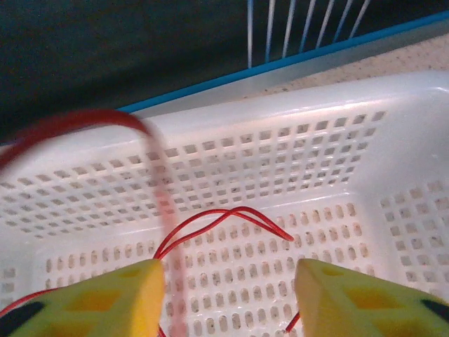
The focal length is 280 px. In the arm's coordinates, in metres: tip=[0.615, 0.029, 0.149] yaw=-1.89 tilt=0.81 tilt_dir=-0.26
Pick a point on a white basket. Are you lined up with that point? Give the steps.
White basket: pixel (344, 161)
Going straight down, the gripper lands at: (238, 272)
Error right in the picture ~ 0.074 m
Error up in the picture ~ 0.071 m
Picture right, in the arm's axes = (cos(yaw), sin(yaw)) = (cos(-1.89), sin(-1.89)) = (-0.314, -0.949)
Picture up, in the arm's axes = (-sin(yaw), cos(yaw)) = (0.949, -0.314)
Move = error right * picture right + error up * picture up = 0.074 * (-0.314, -0.949) + 0.071 * (0.949, -0.314) = (0.044, -0.093) m
Goal = tip + move = (0.615, 0.029) + (0.044, -0.093) = (0.659, -0.064) m
Distance to move = sqrt(0.044**2 + (-0.093)**2) = 0.103 m
Lined up (within 0.02 m)? 0.103 >= 0.02, so no
